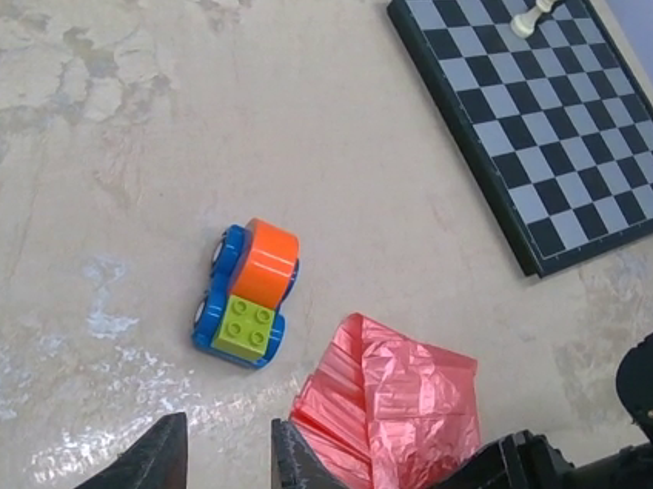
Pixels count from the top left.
### Suppose another picture is butted against this photo's left edge. Is the checkerboard seen at column 581, row 172 nearer that shared border than the opposite edge?
no

### Should the camera swing right or left to bring the checkerboard seen at column 581, row 172 toward the centre of the view?
right

